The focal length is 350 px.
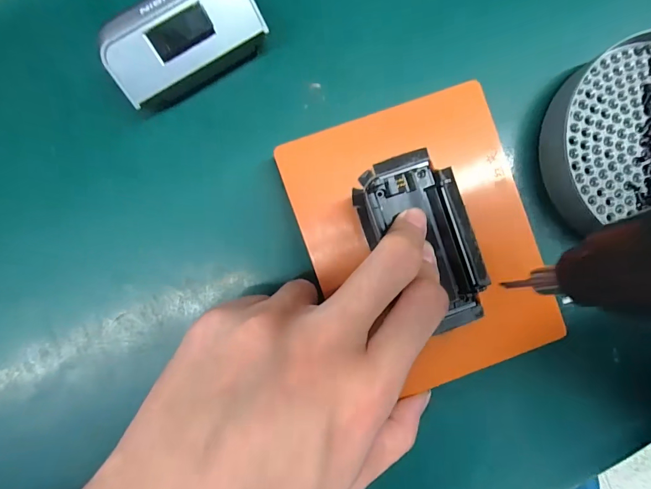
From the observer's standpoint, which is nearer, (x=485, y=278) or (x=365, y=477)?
(x=365, y=477)

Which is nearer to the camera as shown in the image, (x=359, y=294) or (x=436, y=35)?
(x=359, y=294)

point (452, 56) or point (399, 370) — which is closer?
point (399, 370)

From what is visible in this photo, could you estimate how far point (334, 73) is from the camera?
0.194 metres

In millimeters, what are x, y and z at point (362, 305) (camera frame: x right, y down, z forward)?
(13, 22, 128)

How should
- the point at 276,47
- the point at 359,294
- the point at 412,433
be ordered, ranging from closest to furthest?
the point at 359,294 < the point at 412,433 < the point at 276,47

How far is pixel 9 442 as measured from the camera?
19.7cm

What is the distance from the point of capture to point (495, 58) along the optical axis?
0.197 m

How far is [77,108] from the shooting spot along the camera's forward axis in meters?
0.191

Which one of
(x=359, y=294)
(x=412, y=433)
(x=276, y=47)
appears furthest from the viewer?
(x=276, y=47)

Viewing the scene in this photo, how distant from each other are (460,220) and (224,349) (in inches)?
4.98

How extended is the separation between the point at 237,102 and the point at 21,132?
4.66 inches

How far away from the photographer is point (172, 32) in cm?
16.4

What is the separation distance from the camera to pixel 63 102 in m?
0.190

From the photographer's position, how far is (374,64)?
0.657 feet

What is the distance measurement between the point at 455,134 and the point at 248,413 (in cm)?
15.6

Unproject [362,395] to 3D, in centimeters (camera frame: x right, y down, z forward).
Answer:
(1.3, 5.3, 12.4)

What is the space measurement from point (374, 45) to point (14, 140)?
0.205m

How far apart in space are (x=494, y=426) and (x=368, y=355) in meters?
0.119

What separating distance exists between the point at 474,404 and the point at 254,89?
0.698 ft

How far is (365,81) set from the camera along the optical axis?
0.200 m

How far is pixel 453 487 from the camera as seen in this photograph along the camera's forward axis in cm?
19.4

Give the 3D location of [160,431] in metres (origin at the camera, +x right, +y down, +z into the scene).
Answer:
(-0.054, 0.061, 0.115)
